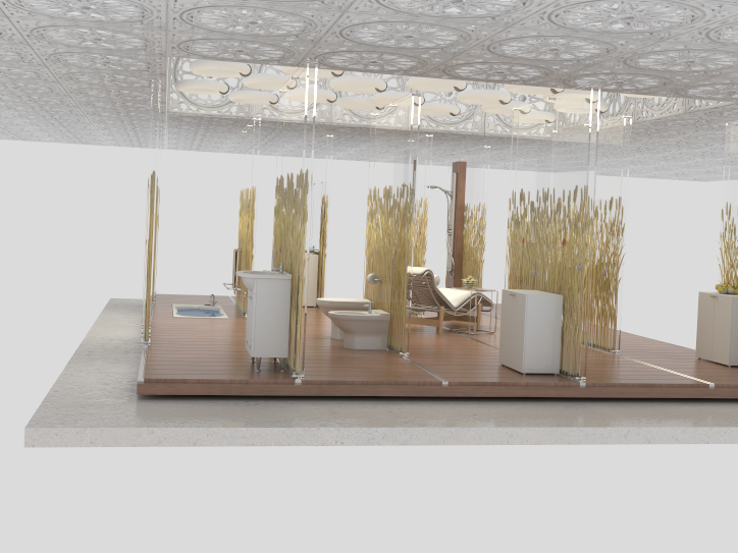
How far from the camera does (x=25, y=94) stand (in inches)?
459

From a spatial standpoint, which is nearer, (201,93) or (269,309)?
(269,309)

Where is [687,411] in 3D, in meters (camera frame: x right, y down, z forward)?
(2.68, 1.14, 7.72)

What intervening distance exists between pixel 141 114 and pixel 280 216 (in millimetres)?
5961

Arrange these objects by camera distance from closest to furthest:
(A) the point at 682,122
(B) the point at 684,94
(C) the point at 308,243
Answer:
(C) the point at 308,243 < (B) the point at 684,94 < (A) the point at 682,122

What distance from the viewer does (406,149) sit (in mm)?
8958

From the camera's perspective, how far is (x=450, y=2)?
6.01m

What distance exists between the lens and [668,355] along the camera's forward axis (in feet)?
32.9

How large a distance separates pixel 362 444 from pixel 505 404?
1.62 metres

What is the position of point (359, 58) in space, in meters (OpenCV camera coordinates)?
(-0.09, -1.98, 8.13)

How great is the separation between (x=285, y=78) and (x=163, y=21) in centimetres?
431

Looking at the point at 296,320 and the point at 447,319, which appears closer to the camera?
the point at 296,320

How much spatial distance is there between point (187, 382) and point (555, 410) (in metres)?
2.99

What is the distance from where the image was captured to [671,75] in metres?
8.35

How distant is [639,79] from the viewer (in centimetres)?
864

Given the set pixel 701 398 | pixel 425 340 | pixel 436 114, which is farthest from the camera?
pixel 436 114

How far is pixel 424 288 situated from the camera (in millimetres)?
11048

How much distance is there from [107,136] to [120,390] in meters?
11.3

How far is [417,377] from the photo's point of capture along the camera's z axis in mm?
7796

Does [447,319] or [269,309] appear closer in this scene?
[269,309]

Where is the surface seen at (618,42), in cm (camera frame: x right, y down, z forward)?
(194, -182, 700)

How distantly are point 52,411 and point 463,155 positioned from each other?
32.2 ft

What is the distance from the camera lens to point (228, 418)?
661 cm
